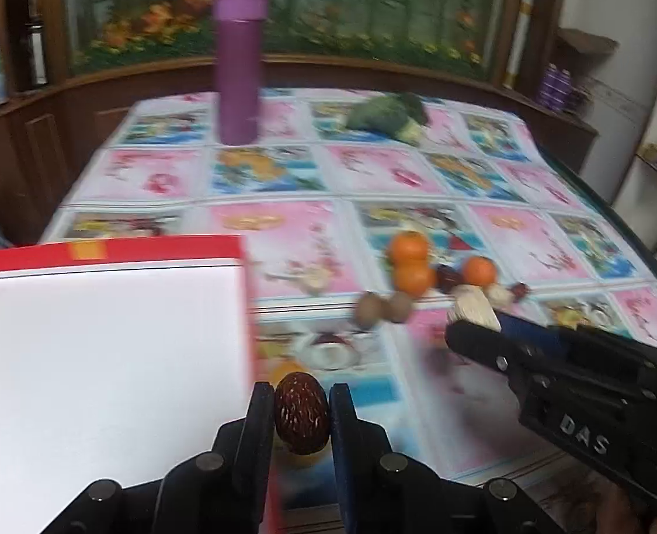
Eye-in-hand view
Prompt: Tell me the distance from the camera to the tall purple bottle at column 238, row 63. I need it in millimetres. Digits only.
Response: 391

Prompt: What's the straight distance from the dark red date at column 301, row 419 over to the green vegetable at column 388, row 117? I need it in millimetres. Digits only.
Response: 511

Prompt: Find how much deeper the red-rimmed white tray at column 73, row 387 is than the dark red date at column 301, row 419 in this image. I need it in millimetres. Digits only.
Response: 67

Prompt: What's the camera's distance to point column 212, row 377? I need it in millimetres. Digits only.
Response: 202

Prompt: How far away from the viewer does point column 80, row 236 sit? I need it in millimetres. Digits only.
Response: 283

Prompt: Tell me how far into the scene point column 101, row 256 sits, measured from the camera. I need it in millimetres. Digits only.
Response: 241

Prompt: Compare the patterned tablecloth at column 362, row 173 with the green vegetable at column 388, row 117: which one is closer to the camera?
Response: patterned tablecloth

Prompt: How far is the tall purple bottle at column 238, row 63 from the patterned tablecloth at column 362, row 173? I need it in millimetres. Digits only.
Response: 210

